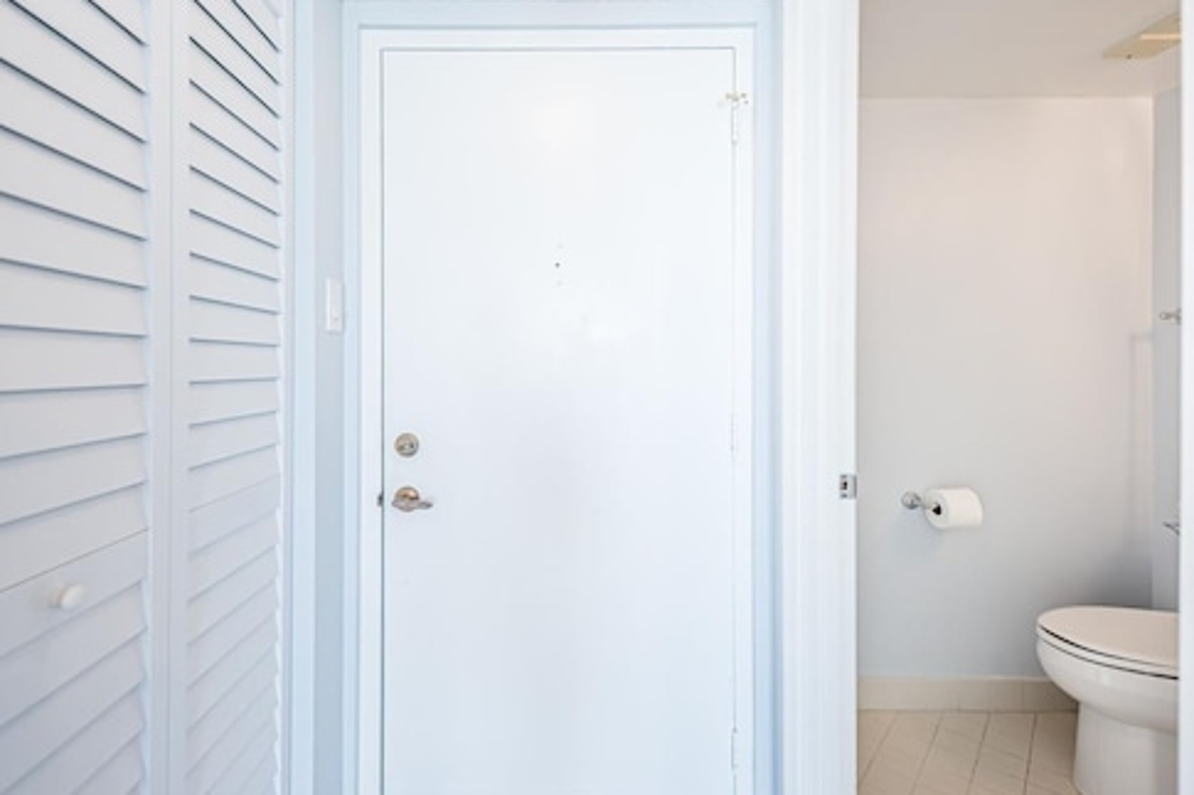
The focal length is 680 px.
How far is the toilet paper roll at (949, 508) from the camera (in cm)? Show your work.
Edges: (923, 507), (983, 507)
True size ≈ 19.4 cm
Size in the image = 983 − 923 = 60 px
Depth = focal length × true size / size in the image = 680 × 19.4 / 60 = 219.9 cm
